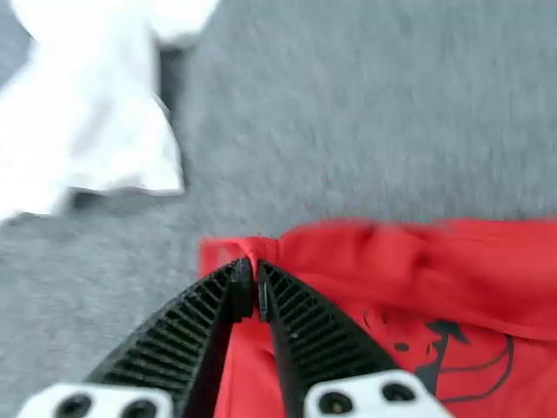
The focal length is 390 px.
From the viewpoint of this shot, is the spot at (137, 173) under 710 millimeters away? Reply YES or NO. YES.
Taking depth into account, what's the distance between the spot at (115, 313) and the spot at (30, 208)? 99 millimeters.
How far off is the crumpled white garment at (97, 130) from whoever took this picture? 300 millimeters.
